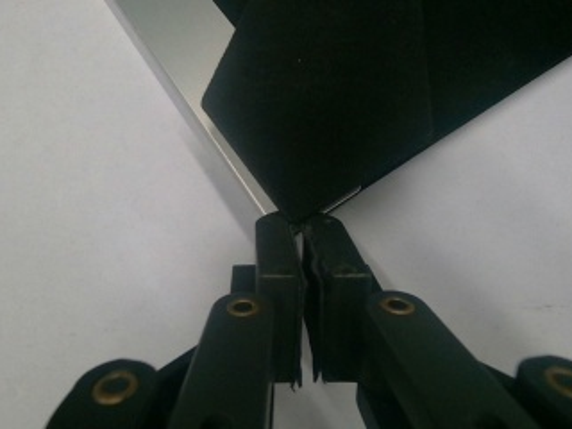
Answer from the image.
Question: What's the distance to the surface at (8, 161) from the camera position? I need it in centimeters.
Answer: 12.2 cm

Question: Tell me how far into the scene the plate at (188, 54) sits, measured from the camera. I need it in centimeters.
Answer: 13.5 cm

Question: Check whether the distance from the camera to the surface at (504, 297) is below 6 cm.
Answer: no

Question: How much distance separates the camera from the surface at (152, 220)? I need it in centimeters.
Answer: 11.6 cm

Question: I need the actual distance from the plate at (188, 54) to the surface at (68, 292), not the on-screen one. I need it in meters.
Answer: 0.089 m

